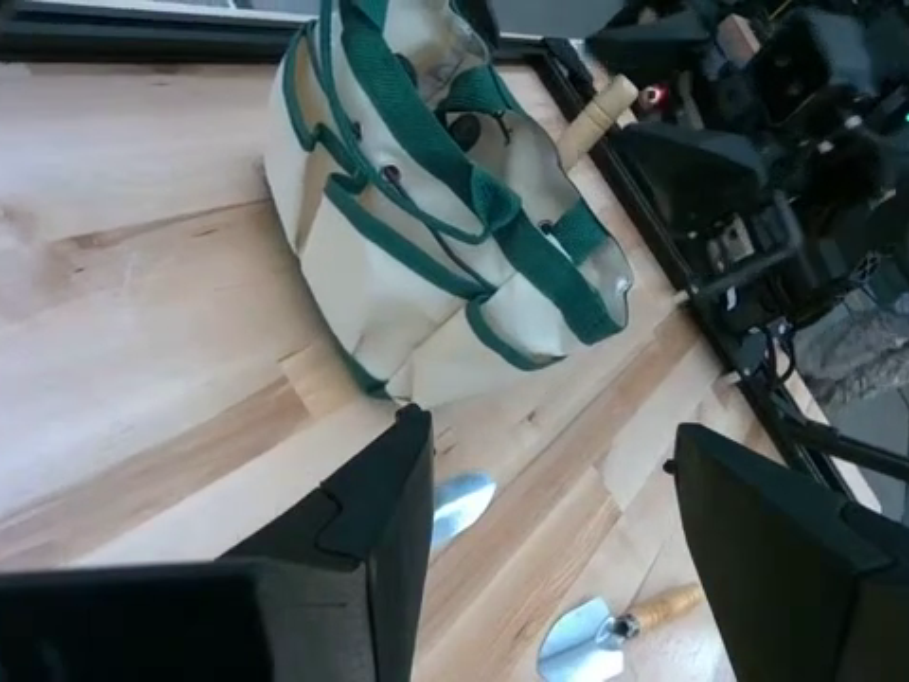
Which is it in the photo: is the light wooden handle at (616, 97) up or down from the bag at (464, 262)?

up

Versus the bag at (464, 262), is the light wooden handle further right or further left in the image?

right

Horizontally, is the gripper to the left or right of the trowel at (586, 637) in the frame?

left

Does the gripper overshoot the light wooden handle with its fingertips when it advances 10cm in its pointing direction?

No.

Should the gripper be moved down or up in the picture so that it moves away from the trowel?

up

